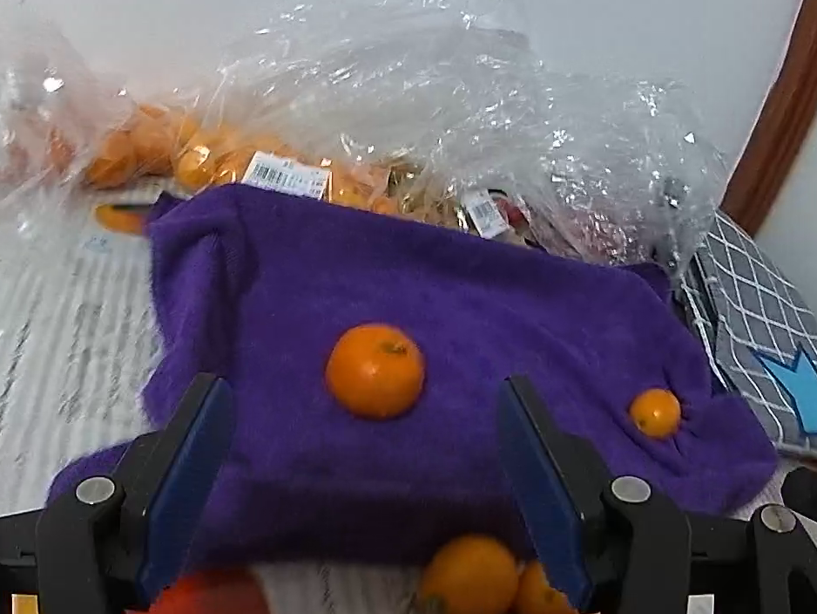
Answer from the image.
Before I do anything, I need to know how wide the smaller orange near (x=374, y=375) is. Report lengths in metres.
Approx. 0.042 metres.

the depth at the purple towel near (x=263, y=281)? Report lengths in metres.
Approx. 0.295 metres.

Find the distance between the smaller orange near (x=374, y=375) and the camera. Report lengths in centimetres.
Approx. 21.7 centimetres.

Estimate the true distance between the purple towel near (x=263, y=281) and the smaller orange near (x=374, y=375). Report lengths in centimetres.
Approx. 10.4 centimetres.

